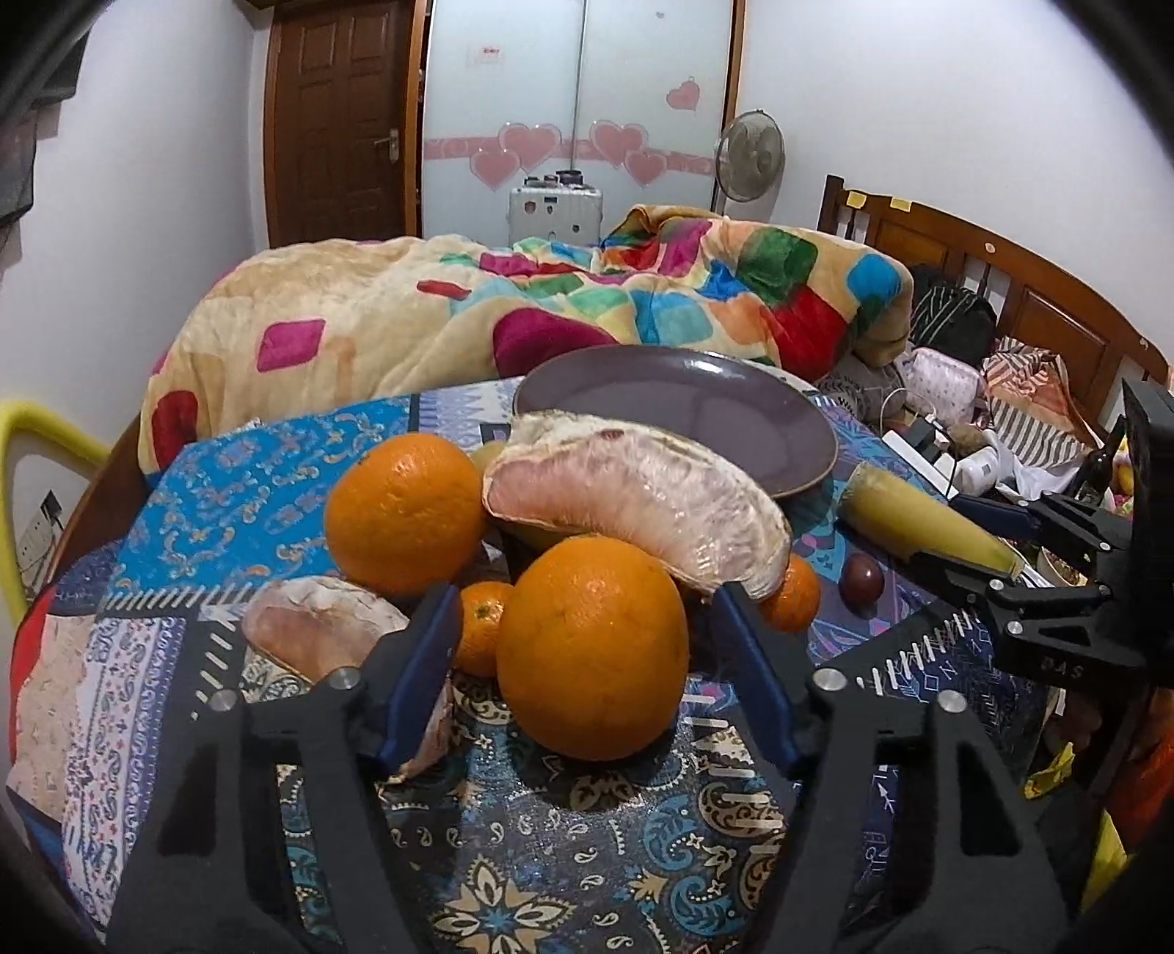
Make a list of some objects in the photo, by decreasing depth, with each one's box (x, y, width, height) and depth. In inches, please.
- electric fan: [715, 110, 71, 111]; 54.0 in
- colorful blanket: [139, 206, 773, 269]; 18.0 in
- dark gray plate: [514, 345, 324, 153]; 11.4 in
- peeled pomelo segment: [483, 411, 308, 189]; 5.8 in
- orange fruit: [324, 433, 160, 164]; 5.5 in
- orange fruit: [759, 552, 62, 81]; 5.4 in
- orange fruit: [453, 580, 61, 98]; 5.4 in
- orange fruit: [497, 536, 192, 225]; 3.8 in

